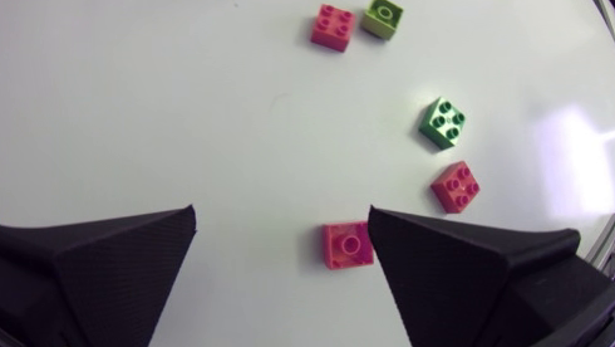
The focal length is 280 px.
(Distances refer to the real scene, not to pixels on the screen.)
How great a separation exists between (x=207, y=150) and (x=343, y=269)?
0.452 feet

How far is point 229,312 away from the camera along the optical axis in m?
0.193

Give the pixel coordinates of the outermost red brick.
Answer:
(347,244)

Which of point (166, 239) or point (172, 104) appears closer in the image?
point (166, 239)

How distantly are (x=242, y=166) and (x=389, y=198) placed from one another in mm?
117

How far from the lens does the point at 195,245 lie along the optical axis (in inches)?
7.73

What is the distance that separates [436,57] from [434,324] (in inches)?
10.00

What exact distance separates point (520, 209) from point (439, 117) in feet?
0.485

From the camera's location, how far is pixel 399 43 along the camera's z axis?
24.1 centimetres

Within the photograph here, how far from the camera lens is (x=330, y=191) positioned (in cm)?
21.5

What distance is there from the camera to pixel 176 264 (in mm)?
89

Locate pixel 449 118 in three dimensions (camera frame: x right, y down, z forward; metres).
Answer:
(0.121, -0.042, 0.216)

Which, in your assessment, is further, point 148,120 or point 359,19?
point 359,19

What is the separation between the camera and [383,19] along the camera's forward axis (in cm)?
22.0

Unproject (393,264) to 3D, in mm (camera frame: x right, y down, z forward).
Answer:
(30, 32, 92)

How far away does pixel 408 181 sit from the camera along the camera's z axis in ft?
0.737

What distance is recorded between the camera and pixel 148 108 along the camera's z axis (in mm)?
202

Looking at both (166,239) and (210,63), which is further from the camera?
(210,63)
